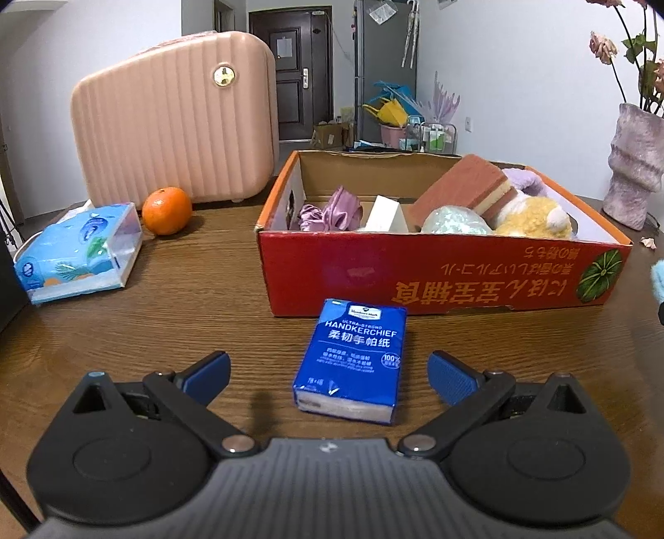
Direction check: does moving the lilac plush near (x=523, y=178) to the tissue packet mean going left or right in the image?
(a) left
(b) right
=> (a)
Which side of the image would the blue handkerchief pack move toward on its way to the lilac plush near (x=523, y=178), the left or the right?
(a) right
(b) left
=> (a)
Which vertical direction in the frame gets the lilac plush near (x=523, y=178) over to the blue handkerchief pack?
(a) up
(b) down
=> (b)
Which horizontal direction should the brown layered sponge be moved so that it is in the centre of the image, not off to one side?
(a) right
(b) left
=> (b)
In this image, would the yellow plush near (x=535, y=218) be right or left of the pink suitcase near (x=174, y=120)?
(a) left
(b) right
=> (b)
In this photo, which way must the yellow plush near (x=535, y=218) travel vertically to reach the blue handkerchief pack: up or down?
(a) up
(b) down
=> (b)
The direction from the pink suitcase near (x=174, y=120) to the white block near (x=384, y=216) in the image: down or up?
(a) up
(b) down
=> (b)
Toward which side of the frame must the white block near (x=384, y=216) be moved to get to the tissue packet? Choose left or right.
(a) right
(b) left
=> (b)
